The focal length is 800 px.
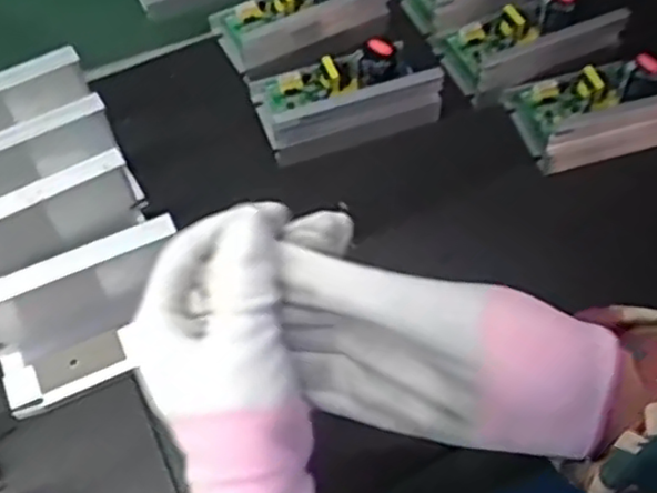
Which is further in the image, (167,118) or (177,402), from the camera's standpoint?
(167,118)

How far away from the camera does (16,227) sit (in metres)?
0.555

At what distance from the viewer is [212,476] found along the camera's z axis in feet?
1.066

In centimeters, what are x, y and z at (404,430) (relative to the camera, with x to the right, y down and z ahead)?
(3.5, 8.4, 36.3)

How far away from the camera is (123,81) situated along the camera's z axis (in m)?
0.621

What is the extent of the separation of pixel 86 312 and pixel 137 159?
0.400 ft

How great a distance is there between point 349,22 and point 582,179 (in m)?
0.236

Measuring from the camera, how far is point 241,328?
31.9 cm

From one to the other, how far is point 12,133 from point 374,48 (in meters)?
0.255

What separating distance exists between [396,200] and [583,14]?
8.04 inches

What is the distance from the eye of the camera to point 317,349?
354mm

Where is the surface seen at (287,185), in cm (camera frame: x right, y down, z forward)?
(-2.9, -4.4, 57.9)

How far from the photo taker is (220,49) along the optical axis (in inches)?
26.08

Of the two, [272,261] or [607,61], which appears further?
[607,61]

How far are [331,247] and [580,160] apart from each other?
12.51 inches

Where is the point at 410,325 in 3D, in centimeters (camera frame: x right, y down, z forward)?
(3.3, 3.3, 32.7)

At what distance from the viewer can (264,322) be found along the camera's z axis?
0.321 meters

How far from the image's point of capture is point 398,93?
58.3 cm

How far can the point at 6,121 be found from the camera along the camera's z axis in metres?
0.614

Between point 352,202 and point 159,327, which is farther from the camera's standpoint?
point 352,202

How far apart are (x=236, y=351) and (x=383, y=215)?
0.281m
